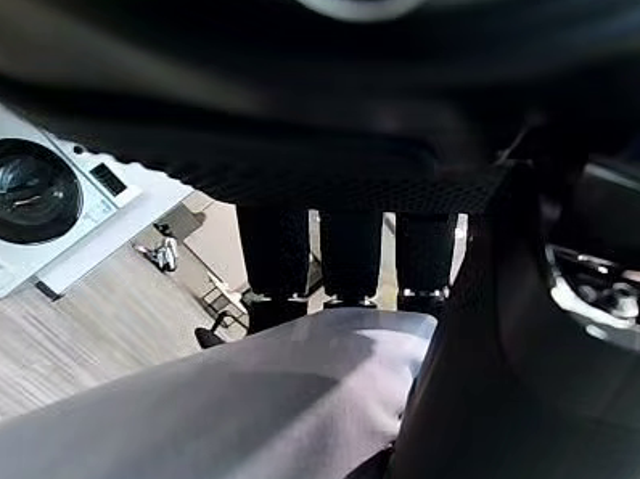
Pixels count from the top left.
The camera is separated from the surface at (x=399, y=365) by 122 millimetres.
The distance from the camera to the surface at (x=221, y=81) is 57 millimetres.
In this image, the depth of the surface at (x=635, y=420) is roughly 59 millimetres.
